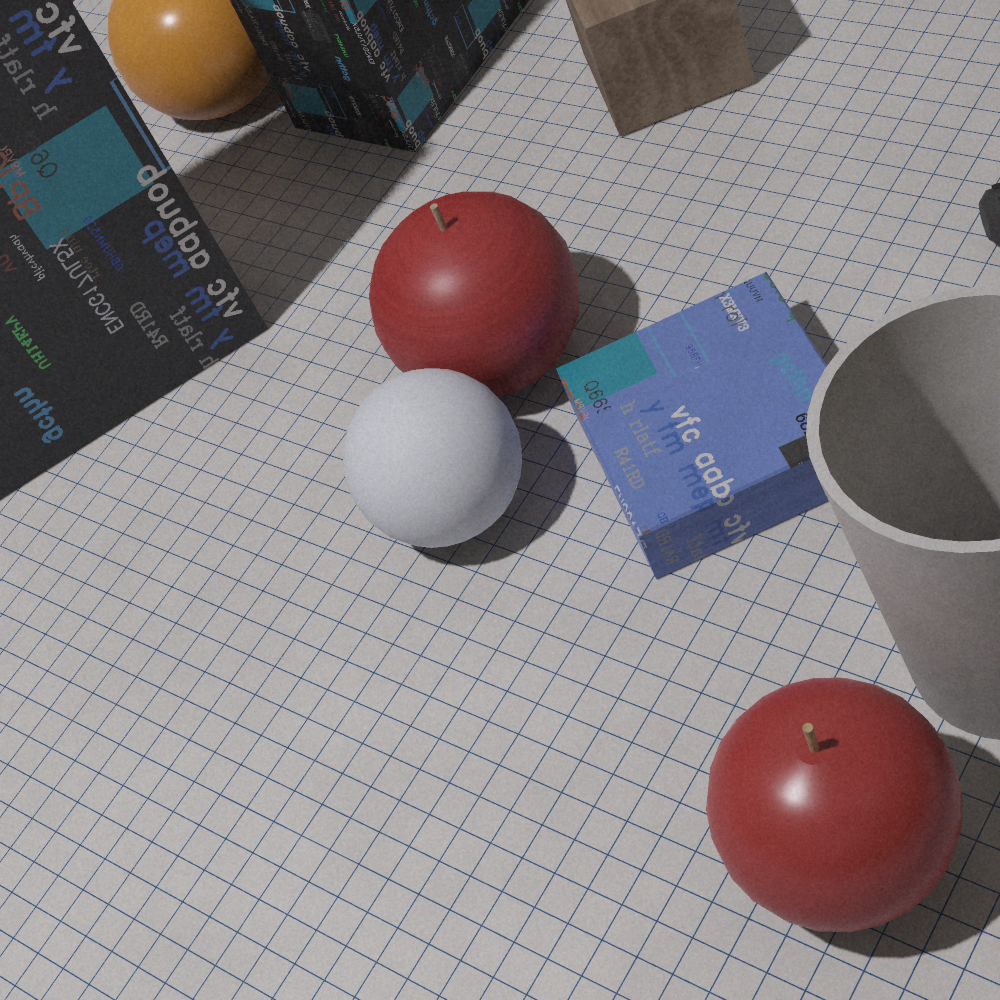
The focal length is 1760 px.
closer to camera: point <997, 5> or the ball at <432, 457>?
the ball at <432, 457>
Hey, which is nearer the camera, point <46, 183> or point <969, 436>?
point <969, 436>
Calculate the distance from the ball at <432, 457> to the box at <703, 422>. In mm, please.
84 millimeters
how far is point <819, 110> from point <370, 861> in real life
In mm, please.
318 millimeters
